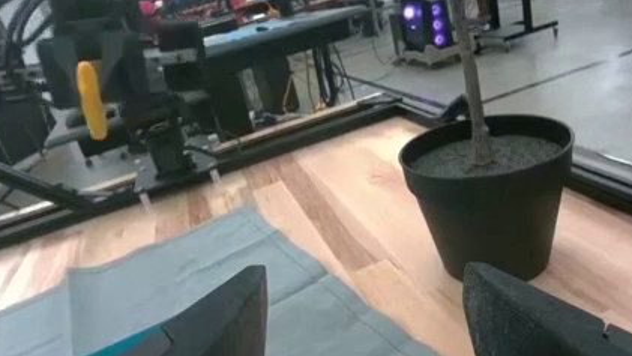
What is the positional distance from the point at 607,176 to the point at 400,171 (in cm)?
22.7

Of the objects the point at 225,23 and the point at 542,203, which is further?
the point at 225,23

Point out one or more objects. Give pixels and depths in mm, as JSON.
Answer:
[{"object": "banana", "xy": [92, 96], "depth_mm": 343}]

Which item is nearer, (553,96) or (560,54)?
(553,96)

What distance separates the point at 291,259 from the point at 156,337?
15.61 inches

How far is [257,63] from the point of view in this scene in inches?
45.71

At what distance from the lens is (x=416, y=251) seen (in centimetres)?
42.8

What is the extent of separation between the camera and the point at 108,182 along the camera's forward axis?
786 mm

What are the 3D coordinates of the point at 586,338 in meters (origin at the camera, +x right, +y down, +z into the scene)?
(0.039, 0.023, 0.068)

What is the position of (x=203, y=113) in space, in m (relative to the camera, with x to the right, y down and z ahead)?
(-0.252, -0.144, 1.101)

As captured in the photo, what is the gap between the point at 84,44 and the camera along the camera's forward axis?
15.91 inches

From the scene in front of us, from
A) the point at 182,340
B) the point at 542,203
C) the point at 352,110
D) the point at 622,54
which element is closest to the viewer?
the point at 182,340

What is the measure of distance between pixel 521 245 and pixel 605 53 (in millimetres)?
4061

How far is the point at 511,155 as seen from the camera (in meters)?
0.358

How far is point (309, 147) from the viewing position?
0.766m

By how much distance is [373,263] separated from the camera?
0.428 meters

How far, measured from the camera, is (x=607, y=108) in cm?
275.6

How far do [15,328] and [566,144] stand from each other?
51.4 centimetres
